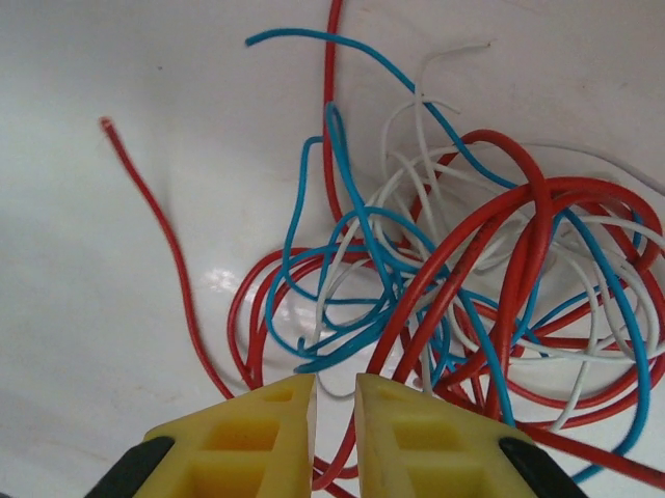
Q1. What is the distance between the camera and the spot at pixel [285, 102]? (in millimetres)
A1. The spot at pixel [285, 102] sits 138 millimetres from the camera.

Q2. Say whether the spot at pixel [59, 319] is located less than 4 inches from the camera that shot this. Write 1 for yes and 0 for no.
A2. 0

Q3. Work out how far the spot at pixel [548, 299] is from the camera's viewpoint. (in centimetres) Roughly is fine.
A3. In this image, the depth of the spot at pixel [548, 299] is roughly 14 centimetres.

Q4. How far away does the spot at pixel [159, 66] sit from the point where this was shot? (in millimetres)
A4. The range from the camera to the spot at pixel [159, 66] is 141 millimetres.

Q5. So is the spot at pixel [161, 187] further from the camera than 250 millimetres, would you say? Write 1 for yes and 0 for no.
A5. 0

